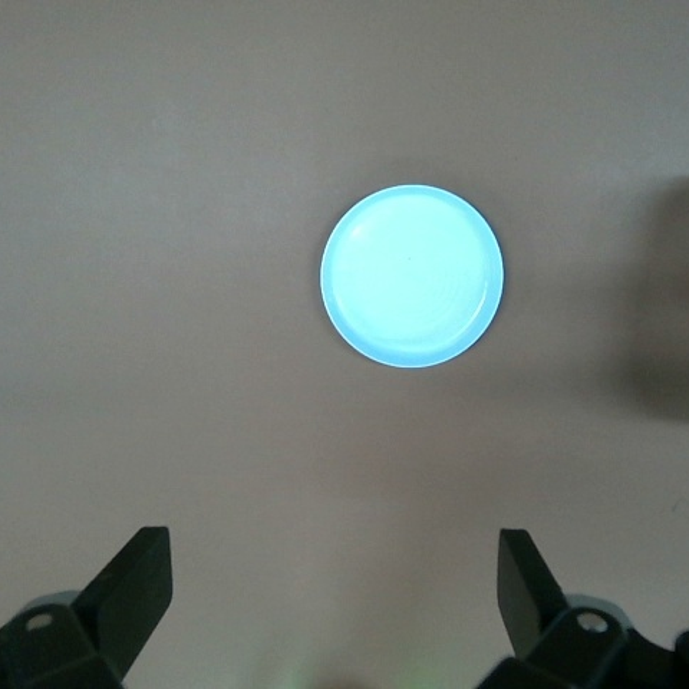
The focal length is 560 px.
(1) 400 millimeters wide hole, the blue plate pass or not
(Y/N)
Solution: Y.
(2) Estimate the distance between the camera and the blue plate. Tell me briefly.
Solution: 580 millimeters.
